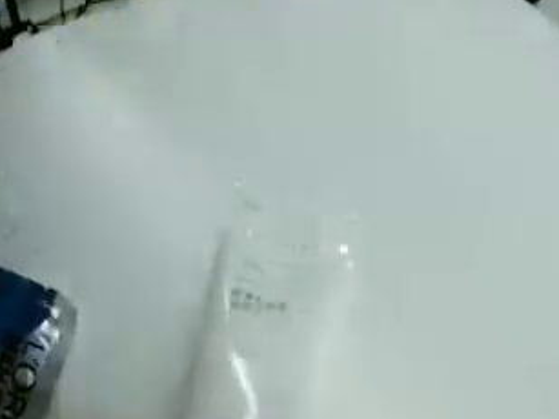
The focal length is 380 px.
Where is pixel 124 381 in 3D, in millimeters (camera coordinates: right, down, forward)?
(-64, 70, 138)

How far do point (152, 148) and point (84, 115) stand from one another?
53 millimetres

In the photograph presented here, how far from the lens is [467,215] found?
229 millimetres

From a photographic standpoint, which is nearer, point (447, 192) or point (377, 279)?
point (377, 279)

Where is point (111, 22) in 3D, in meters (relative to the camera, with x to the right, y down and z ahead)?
(-0.131, -0.157, 0.267)

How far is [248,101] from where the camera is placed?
0.784 ft

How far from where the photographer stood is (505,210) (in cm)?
24.2

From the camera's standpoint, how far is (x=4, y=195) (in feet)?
0.56

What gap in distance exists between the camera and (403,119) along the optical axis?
263 millimetres

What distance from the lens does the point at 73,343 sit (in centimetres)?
14.1

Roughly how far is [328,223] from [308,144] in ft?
0.18

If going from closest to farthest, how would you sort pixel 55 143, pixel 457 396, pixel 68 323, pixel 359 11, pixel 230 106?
pixel 68 323
pixel 457 396
pixel 55 143
pixel 230 106
pixel 359 11

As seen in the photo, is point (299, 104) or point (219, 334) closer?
point (219, 334)

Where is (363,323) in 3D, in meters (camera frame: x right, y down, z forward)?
(0.041, 0.053, 0.175)

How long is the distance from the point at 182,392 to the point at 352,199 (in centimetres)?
13.4

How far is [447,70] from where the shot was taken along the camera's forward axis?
1.063 feet

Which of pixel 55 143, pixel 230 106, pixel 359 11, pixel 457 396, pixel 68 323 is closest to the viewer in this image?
pixel 68 323

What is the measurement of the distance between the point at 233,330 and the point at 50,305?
83 mm

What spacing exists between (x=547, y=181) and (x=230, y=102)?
10.57 inches

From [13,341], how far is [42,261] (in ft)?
0.14

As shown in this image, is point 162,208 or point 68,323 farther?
point 162,208

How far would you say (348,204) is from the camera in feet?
0.69

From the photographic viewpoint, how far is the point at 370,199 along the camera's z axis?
216mm
